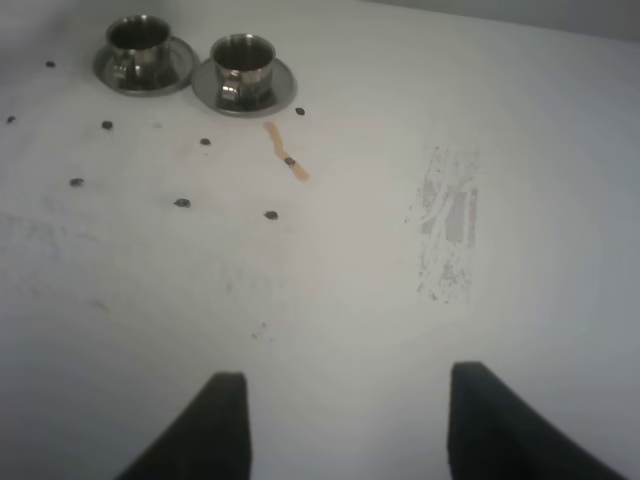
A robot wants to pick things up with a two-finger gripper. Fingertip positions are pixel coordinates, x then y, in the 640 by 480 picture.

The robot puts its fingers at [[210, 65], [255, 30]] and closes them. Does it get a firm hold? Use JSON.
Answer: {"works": false, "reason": "finger_hits_object"}

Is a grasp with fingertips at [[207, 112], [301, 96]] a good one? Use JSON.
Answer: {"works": false, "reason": "slips"}

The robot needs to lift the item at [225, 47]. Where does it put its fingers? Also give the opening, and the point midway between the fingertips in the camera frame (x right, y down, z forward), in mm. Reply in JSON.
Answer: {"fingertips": [[200, 79], [285, 79]], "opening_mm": 80, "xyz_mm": [-75, -154, 582]}

